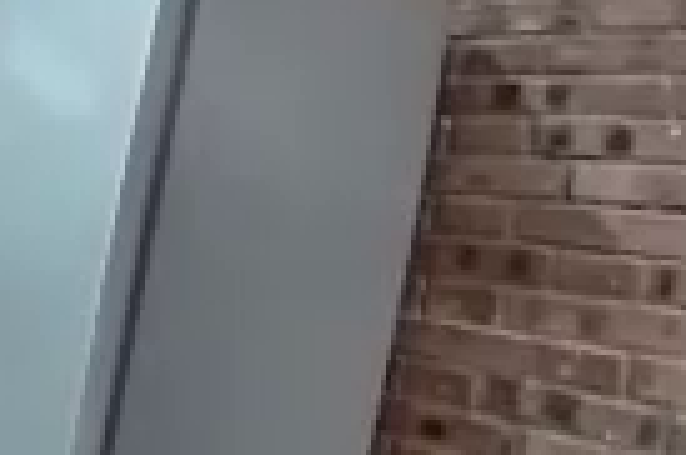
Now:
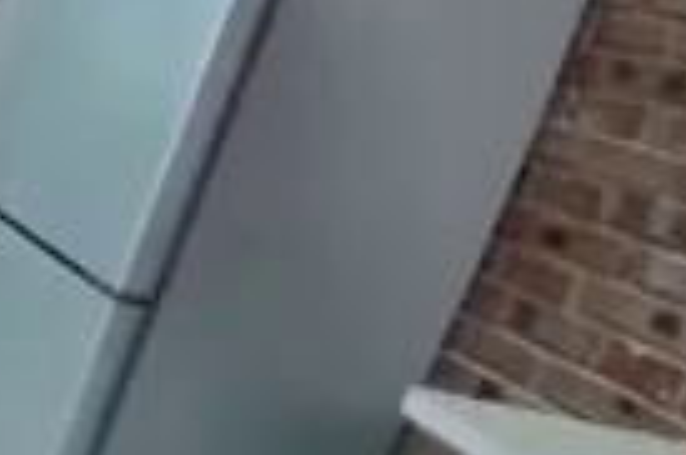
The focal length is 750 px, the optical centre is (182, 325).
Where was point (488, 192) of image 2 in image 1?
[365, 403]
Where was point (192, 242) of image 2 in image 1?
out of view
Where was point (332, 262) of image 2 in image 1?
out of view
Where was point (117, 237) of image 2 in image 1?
out of view
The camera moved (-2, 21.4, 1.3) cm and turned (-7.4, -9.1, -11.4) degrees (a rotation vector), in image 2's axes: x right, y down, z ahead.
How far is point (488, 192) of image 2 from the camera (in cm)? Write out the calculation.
Same point in image 1: (365, 403)
Lens distortion: too large to triangulate
Estimated depth ~ 90.1 cm
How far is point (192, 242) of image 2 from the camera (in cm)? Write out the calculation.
Same point in image 1: out of view, so can't triangulate
Estimated depth ~ 65.7 cm
